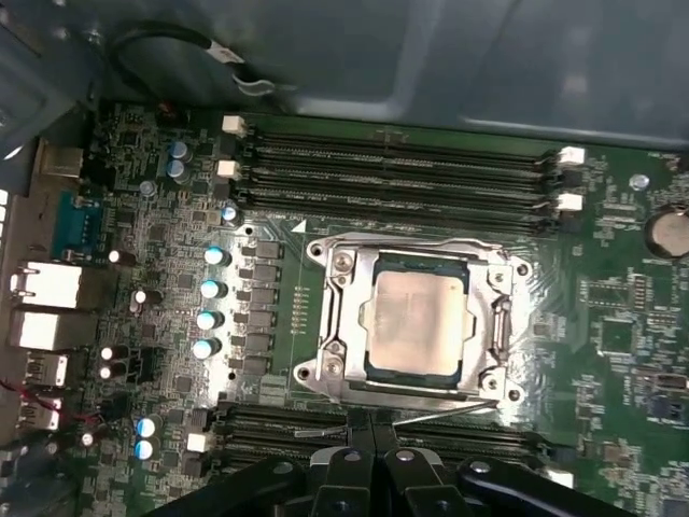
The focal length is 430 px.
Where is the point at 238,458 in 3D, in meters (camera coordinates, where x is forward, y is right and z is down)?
(0.183, -0.045, 0.084)

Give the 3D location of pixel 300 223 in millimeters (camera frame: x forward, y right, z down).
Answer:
(196, -19, -18)

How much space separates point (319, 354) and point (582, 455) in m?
0.125

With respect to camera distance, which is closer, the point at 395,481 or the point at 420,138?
the point at 395,481

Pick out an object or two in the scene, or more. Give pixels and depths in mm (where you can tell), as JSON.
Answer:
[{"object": "thin wire lever", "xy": [450, 413]}, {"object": "cpu cover", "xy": [343, 315], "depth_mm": 187}]

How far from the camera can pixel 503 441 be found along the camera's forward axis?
18.5cm

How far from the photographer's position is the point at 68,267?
0.166m

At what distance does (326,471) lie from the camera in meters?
0.114

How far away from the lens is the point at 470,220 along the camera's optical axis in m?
0.194

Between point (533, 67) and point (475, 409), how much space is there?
0.455 ft

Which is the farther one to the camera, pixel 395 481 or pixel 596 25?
pixel 596 25

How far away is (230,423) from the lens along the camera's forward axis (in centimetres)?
18.5

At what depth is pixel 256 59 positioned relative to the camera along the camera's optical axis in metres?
0.167

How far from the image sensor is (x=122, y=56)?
0.160 metres

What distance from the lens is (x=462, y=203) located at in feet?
0.640

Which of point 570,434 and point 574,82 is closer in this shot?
point 574,82

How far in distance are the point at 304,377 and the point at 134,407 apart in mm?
77

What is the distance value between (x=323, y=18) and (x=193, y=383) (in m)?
0.156
